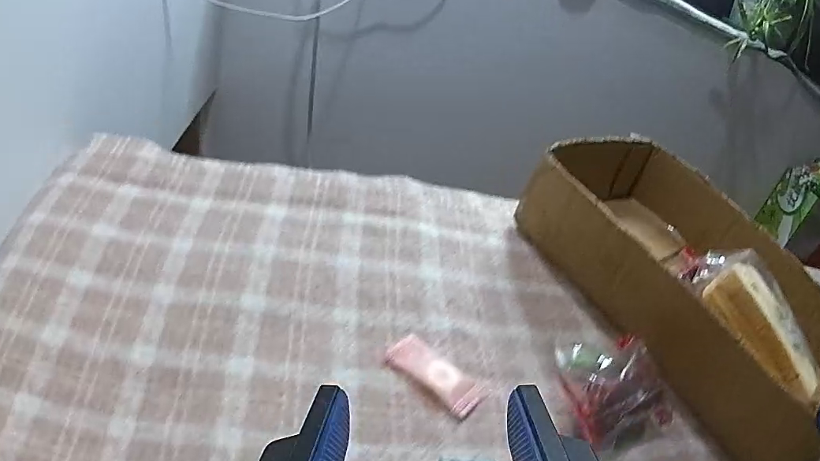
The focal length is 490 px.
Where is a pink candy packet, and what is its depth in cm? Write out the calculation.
Location: (408, 355)
Edge pixels: (394, 344), (475, 406)
Size in pixels = sqrt((475 - 394)^2 + (406 - 344)^2) = 102 px
True size ≈ 4.9 cm
Distance from the camera = focal length * true size / size in pixels = 490 * 4.9 / 102 = 23.5 cm
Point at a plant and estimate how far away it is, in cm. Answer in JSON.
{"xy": [777, 17], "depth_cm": 53.5}
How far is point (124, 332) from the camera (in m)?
0.19
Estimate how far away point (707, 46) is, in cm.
63.9
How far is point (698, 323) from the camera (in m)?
0.23
